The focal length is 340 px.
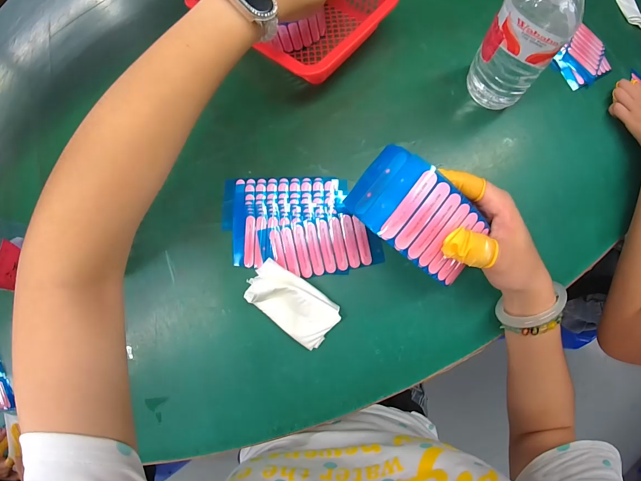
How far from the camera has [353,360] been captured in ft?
1.066

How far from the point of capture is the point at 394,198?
0.212 metres

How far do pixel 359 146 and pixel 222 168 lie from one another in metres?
0.149

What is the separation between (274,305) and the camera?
0.320m

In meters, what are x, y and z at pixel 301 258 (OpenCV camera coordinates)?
(-0.019, 0.017, 0.329)

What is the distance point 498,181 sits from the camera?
320 millimetres

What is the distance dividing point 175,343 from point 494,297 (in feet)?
1.136

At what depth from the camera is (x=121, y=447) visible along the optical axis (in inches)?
5.36

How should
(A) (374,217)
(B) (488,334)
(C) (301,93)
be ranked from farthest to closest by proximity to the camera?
1. (C) (301,93)
2. (B) (488,334)
3. (A) (374,217)

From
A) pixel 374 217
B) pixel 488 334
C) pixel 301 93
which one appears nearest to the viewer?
pixel 374 217

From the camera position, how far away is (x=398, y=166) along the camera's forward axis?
8.39 inches

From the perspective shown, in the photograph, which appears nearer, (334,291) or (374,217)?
(374,217)

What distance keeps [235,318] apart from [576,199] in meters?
0.406

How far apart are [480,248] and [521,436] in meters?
0.257

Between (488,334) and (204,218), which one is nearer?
(488,334)

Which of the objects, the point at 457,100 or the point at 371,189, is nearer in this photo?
the point at 371,189

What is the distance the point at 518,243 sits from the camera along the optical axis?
8.75 inches

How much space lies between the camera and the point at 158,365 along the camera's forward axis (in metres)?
0.347

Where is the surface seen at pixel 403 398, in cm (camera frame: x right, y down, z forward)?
(11.5, 22.5, 43.0)

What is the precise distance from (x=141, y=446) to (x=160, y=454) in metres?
0.030

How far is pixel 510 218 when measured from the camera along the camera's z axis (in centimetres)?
22.8

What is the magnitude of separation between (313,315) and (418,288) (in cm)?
10.4

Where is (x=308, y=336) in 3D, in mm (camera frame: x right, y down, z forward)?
(-11, 92, 318)
